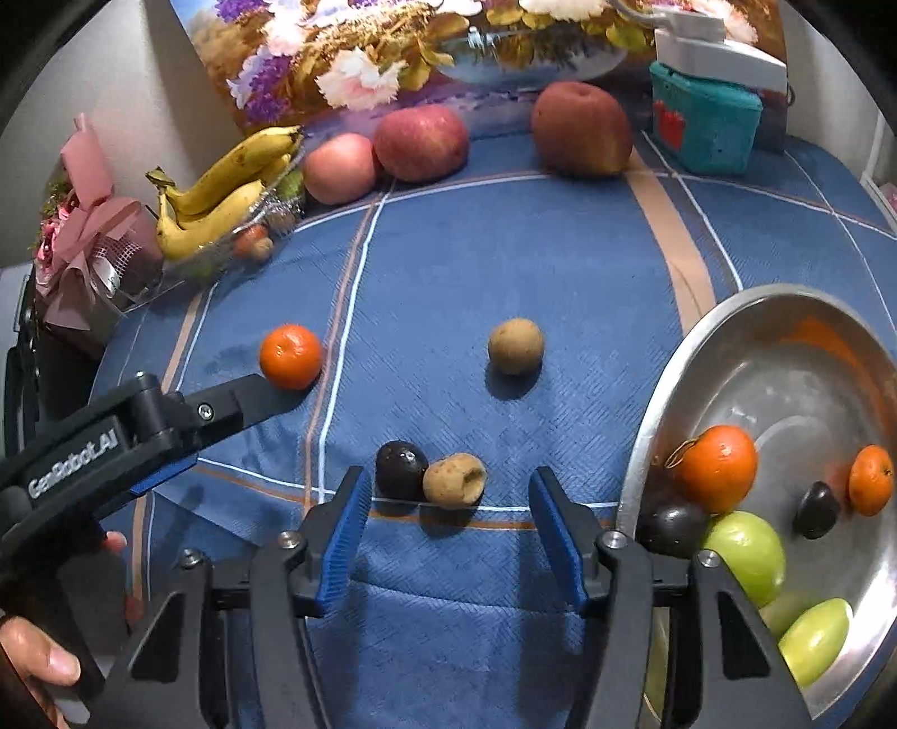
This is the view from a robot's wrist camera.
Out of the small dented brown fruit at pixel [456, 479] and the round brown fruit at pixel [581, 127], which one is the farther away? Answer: The round brown fruit.
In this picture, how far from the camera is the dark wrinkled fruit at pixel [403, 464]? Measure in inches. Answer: 5.7 in.
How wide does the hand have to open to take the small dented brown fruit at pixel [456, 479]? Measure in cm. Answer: 2.7 cm.
